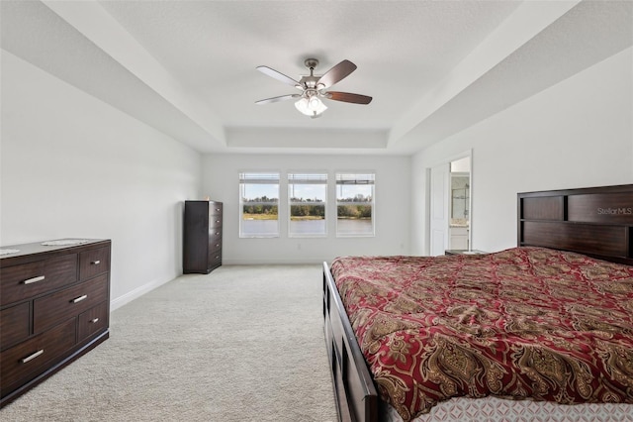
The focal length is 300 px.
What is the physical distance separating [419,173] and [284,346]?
4.81 metres

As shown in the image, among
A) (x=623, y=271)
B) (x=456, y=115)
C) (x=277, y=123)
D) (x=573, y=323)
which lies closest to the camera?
(x=573, y=323)

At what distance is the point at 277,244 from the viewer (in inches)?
262

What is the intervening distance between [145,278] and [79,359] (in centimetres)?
200

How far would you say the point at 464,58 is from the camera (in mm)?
2982

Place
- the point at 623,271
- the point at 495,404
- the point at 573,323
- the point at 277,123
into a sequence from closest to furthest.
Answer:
the point at 495,404 → the point at 573,323 → the point at 623,271 → the point at 277,123

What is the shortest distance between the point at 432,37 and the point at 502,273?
2078 millimetres

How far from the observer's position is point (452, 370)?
100cm

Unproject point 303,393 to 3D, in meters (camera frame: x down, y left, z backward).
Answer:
(1.21, 0.09, -2.00)

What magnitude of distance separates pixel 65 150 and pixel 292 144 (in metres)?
3.68

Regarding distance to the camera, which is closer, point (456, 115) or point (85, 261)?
point (85, 261)

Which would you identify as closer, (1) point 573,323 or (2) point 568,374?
(2) point 568,374

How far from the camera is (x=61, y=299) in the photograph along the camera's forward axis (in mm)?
2320

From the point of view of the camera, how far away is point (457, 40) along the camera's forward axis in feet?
8.75

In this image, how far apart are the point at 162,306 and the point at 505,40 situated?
444cm

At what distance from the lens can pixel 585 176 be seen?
8.52ft

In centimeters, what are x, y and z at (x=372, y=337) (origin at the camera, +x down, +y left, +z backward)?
(52, -23, -123)

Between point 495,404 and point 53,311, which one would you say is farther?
point 53,311

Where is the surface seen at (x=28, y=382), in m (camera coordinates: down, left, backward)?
(1.15, 1.94, -2.03)

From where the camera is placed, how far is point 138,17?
2367 mm

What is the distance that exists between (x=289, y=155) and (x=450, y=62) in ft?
13.3

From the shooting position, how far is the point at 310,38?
105 inches

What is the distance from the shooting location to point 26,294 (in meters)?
2.02
